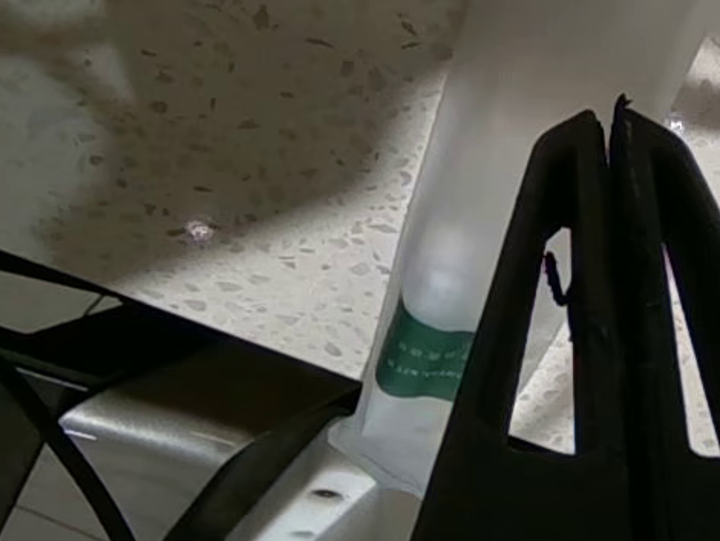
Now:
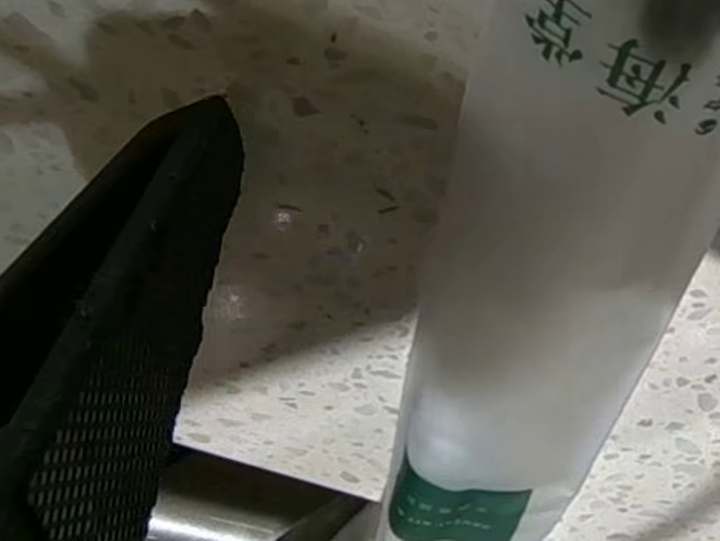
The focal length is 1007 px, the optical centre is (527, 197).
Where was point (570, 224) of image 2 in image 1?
[580, 34]
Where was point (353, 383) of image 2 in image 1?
[351, 239]
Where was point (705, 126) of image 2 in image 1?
out of view
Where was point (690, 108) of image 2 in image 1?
out of view
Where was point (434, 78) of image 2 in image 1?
out of view
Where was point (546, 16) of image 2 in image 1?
out of view
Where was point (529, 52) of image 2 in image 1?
out of view
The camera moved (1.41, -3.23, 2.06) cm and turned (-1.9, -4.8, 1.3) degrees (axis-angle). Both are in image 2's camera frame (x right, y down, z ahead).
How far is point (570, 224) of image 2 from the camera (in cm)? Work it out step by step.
In image 1: (580, 34)
Lens distortion: small
Without the rotation = (580, 34) rotated by (1.9, 4.8, -1.3) degrees = (662, -4)
Shift in y = -4 − 224 = -228 px
Pixels from centre = -4 − 197 = -201 px
Depth = (focal length × move down − pixels from centre × move ahead) / shift = (1007 × (-3.23) − (-201) × 2.06) / (-228) = (-3252.61 − (-414.06)) / (-228) = -2838.55 / (-228) = 12.4 cm
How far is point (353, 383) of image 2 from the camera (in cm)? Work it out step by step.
In image 1: (351, 239)
Lens distortion: small
Without the rotation = (351, 239) rotated by (1.9, 4.8, -1.3) degrees = (438, 208)
Shift in y = 208 − 383 = -175 px
Pixels from centre = 208 − 197 = 11 px
Depth = (focal length × move down − pixels from centre × move ahead) / shift = (1007 × (-3.23) − 11 × 2.06) / (-175) = (-3252.61 − 22.66) / (-175) = -3275.27 / (-175) = 18.7 cm
